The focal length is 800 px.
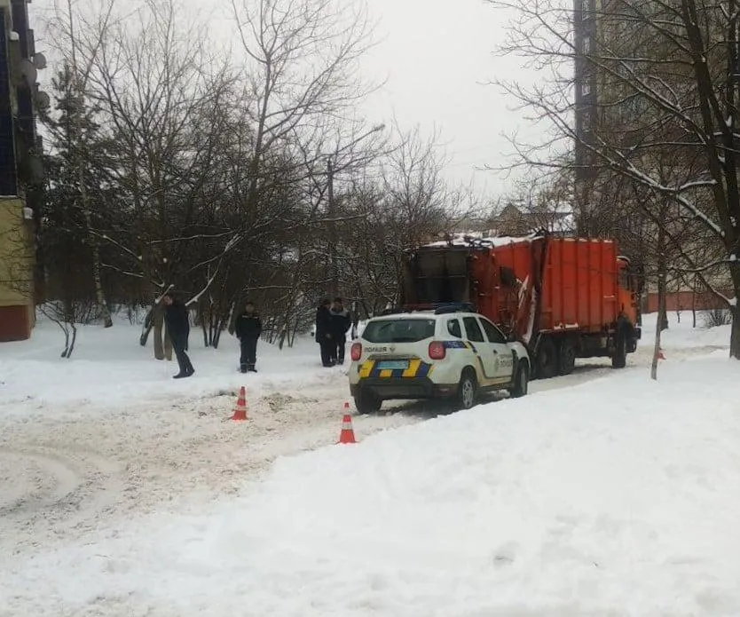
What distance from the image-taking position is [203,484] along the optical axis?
802 centimetres

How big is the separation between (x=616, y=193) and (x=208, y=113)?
10.0 meters

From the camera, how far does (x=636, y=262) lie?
1822cm

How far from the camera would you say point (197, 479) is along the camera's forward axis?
8.26m

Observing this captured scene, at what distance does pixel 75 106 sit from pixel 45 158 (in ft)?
19.8

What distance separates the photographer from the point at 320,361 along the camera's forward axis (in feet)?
70.0

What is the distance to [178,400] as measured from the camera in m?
14.7

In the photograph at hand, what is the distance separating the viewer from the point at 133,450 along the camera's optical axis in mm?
10211

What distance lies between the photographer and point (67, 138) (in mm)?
20484

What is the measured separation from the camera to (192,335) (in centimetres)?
2434

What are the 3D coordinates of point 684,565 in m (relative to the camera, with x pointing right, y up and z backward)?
(1.96, -1.60, -4.98)

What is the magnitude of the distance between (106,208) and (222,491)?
13798mm

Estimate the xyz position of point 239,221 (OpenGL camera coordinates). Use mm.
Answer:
(-3466, 2303, -21141)

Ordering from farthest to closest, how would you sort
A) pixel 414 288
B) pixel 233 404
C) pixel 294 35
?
pixel 294 35 > pixel 414 288 > pixel 233 404

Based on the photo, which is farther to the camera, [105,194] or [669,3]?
[105,194]

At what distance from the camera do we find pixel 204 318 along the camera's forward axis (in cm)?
2334

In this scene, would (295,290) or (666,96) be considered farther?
(295,290)

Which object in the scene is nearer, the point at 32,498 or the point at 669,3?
the point at 32,498

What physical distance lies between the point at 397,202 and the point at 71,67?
11659mm

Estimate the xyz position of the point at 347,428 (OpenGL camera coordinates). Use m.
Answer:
(-0.27, -1.43, -9.55)

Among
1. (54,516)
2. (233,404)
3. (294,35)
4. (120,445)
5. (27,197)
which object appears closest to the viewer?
(54,516)

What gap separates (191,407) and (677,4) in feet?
39.0

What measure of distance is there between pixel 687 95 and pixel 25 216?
1806cm
